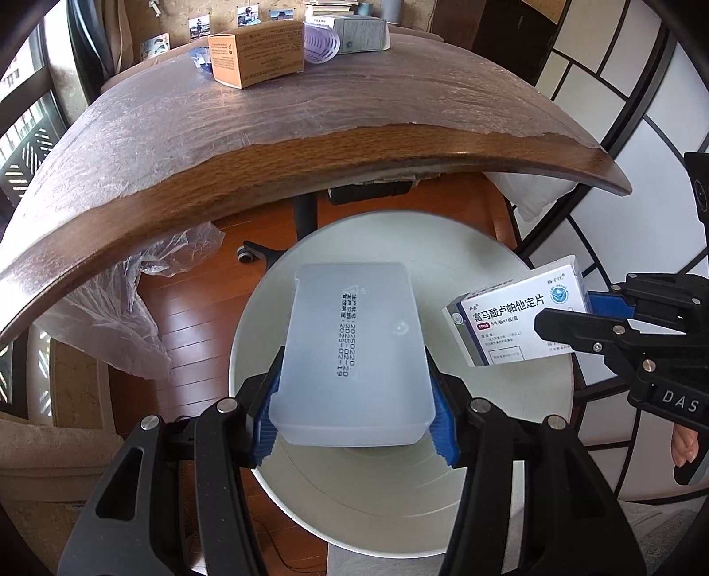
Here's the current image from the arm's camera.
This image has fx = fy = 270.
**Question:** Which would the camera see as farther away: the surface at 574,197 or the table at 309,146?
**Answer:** The surface at 574,197

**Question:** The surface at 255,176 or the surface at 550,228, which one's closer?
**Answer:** The surface at 255,176

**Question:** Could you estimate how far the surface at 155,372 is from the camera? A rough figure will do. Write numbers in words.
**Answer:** Thirty-six centimetres

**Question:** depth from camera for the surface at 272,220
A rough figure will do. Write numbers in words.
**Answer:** One hundred twelve centimetres

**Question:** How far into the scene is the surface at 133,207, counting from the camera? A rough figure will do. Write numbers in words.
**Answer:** Nine centimetres

